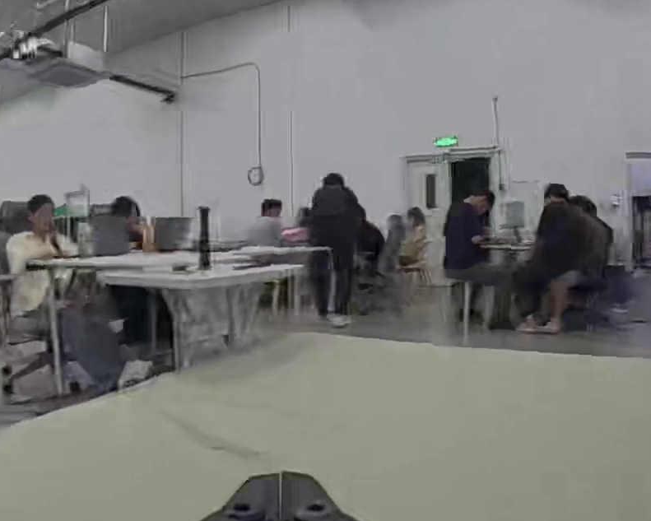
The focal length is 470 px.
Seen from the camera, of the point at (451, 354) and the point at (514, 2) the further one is the point at (514, 2).
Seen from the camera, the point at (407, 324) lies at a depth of 449 cm.
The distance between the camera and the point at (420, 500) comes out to 57 cm.
